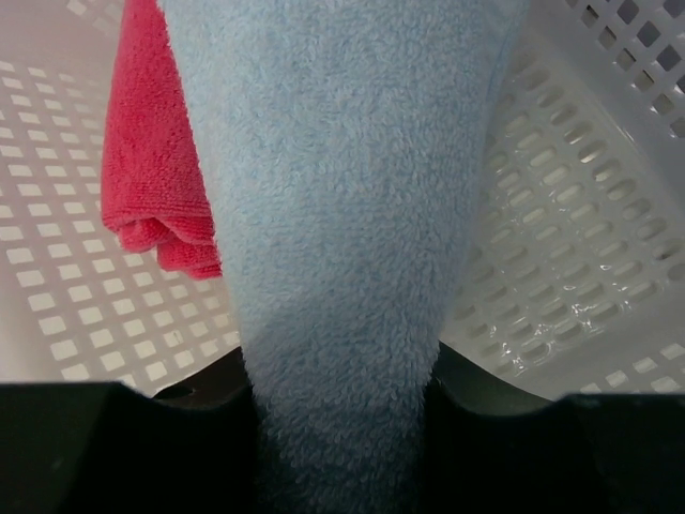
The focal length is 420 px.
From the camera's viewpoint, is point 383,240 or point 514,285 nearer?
point 383,240

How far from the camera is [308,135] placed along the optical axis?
0.247 ft

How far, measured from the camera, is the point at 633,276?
0.168m

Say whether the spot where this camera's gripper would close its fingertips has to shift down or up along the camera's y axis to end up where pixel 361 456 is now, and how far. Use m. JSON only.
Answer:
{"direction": "down", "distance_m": 0.018}

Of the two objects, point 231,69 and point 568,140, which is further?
point 568,140

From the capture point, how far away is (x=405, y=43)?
7.5cm

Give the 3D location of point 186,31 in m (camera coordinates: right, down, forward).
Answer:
(-0.033, -0.046, 0.083)

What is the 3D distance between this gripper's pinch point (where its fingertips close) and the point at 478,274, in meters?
0.071

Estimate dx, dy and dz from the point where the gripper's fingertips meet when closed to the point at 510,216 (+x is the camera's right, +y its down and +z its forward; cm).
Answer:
(7.1, -3.8, 3.4)

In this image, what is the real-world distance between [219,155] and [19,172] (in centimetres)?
15.1

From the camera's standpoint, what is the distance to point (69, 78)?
0.697ft

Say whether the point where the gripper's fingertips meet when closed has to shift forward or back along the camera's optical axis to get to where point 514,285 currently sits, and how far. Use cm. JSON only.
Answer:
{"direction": "forward", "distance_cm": 3.4}

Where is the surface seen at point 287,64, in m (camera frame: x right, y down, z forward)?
(-0.011, -0.036, 0.075)

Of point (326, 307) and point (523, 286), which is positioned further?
point (523, 286)

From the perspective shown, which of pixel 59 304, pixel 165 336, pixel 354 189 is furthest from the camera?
pixel 165 336

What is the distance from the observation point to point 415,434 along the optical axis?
0.083 m

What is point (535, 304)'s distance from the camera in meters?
0.180

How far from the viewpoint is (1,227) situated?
0.528 ft

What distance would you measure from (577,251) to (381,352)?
0.134 meters

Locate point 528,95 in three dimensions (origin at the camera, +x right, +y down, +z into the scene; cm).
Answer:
(7.6, -7.2, 18.0)

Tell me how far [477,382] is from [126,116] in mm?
137

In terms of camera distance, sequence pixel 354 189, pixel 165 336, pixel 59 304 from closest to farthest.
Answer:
1. pixel 354 189
2. pixel 59 304
3. pixel 165 336

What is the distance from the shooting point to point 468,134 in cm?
8.3

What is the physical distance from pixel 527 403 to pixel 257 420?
0.048 m

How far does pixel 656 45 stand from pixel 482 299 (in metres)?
0.111

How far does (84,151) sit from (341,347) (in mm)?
190

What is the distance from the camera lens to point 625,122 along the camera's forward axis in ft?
0.537
